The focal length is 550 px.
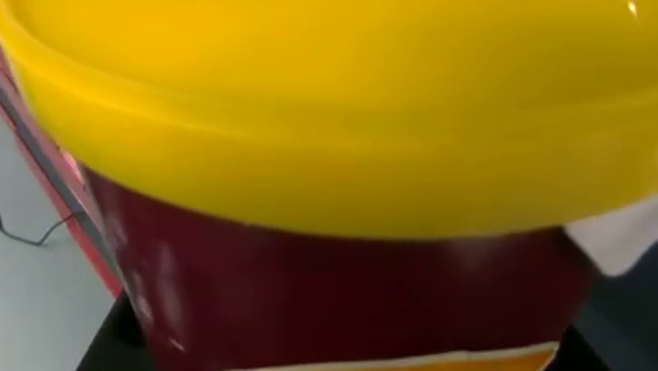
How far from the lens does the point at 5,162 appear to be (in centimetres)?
151.7

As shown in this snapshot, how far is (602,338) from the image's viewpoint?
26.8 centimetres

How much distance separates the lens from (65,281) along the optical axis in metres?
1.28

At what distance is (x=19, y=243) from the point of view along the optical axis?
4.446ft

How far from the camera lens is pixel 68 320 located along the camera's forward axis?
48.18 inches

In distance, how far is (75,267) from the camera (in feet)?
4.28

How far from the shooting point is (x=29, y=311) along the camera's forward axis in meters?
1.25

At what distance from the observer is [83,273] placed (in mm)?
1293
